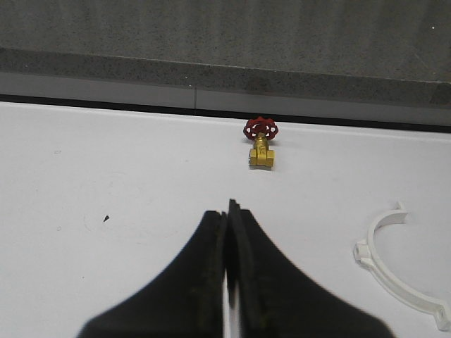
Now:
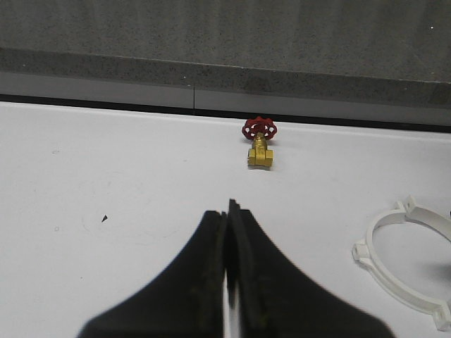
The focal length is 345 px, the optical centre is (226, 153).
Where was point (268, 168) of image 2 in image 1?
[270, 168]
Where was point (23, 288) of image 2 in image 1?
[25, 287]
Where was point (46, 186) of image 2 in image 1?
[47, 186]
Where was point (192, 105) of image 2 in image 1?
[193, 106]
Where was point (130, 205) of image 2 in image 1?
[131, 205]
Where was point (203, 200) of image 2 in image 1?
[204, 200]
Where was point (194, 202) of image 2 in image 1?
[196, 202]
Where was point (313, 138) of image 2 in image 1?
[314, 138]
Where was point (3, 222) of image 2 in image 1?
[5, 221]
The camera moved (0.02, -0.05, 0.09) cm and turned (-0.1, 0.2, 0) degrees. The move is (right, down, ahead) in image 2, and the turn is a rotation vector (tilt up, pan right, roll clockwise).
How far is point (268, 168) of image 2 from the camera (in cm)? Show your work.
Match in image 1: (270, 168)
Lens distortion: small
With the camera's turn undone = (270, 168) rotated by (0.1, -0.2, 0) degrees = (269, 167)
Parallax in x = 269 − 268 = 1 px, too small to triangulate
Depth by eye ≈ 49.4 cm
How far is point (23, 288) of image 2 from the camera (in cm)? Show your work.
Match in image 1: (25, 287)
Lens distortion: small
With the camera's turn undone = (25, 287) rotated by (0.1, -0.2, 0) degrees = (24, 287)
Parallax in x = 24 − 23 = 1 px, too small to triangulate
Depth by eye ≈ 33.9 cm
